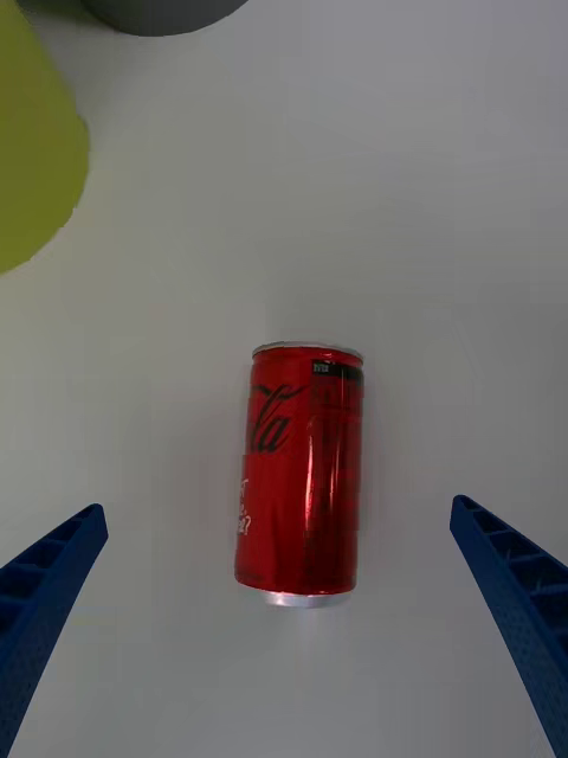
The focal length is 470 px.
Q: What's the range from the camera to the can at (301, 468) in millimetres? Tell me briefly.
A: 188 mm from the camera.
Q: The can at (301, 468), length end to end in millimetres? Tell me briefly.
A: Estimated 99 mm.
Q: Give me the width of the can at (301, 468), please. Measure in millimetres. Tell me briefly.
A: Around 51 mm, I'd say.
